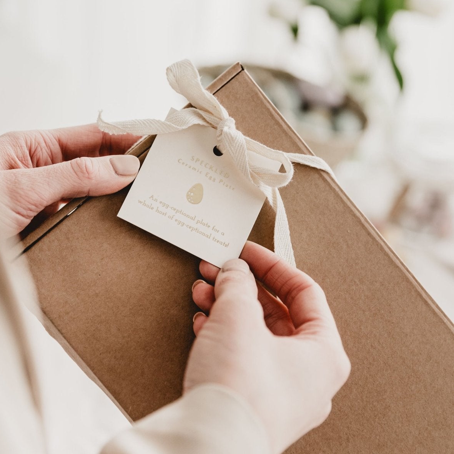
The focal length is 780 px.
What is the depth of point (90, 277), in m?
0.403
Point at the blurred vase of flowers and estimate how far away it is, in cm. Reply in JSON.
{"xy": [345, 24], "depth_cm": 70.0}
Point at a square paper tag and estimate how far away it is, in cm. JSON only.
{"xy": [195, 195], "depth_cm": 40.5}
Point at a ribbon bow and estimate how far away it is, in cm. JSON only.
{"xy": [227, 145], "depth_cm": 39.8}
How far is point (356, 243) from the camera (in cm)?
41.5
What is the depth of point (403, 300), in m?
0.412
